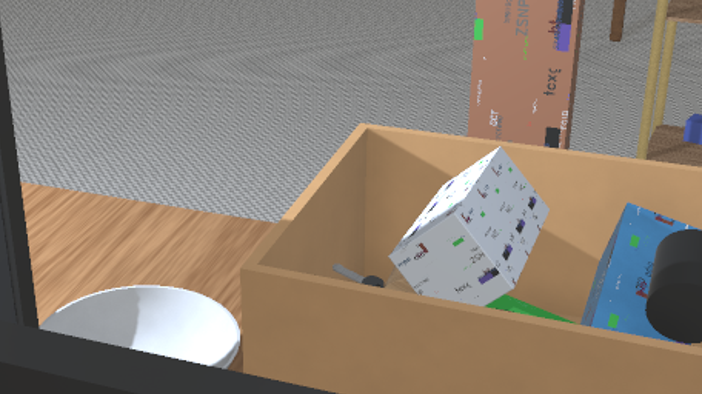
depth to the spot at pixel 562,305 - 43.5 inches.
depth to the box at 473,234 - 33.1 inches.
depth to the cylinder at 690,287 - 32.8 inches.
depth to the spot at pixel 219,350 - 39.6 inches.
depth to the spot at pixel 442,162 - 42.4 inches.
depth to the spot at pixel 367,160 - 43.4 inches.
